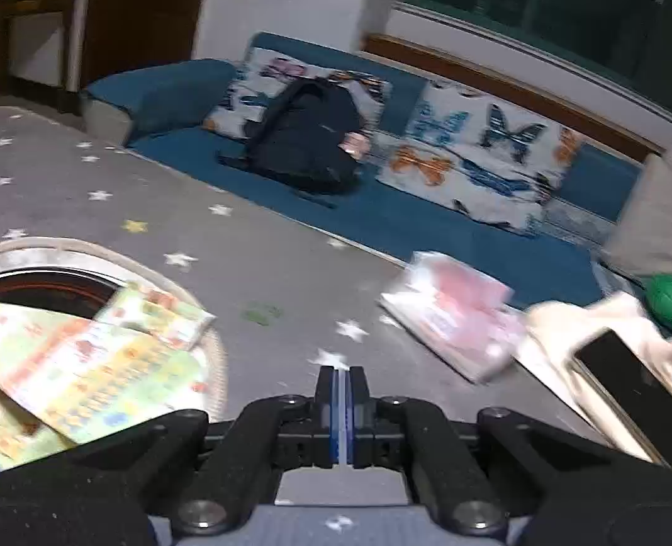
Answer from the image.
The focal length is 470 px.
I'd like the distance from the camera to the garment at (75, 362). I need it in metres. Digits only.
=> 0.25
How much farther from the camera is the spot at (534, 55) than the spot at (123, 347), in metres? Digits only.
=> 1.74
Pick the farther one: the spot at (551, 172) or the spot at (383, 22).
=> spot at (383, 22)
